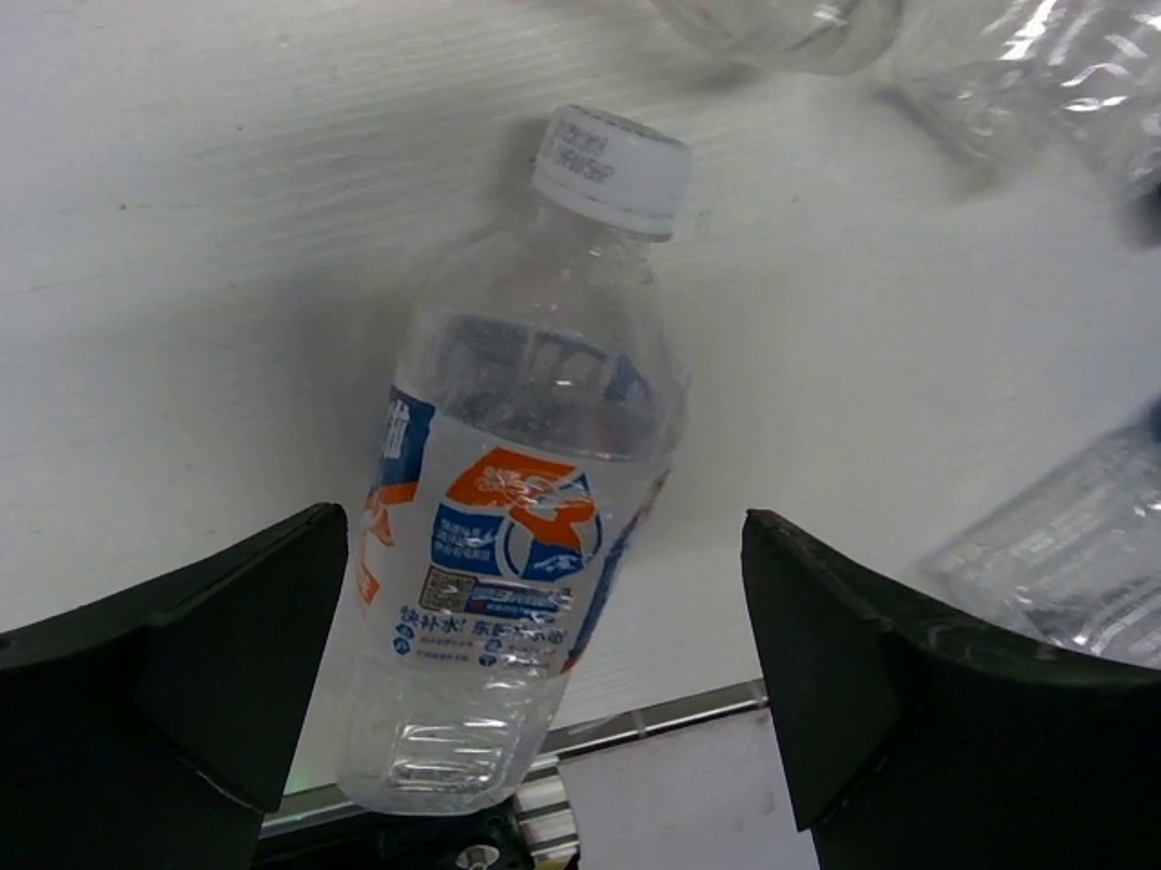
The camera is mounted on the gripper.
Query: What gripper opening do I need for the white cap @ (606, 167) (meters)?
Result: 0.018 meters.
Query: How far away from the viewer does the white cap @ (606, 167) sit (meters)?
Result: 0.132 meters.
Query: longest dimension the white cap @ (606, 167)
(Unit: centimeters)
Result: 3.0 centimeters.
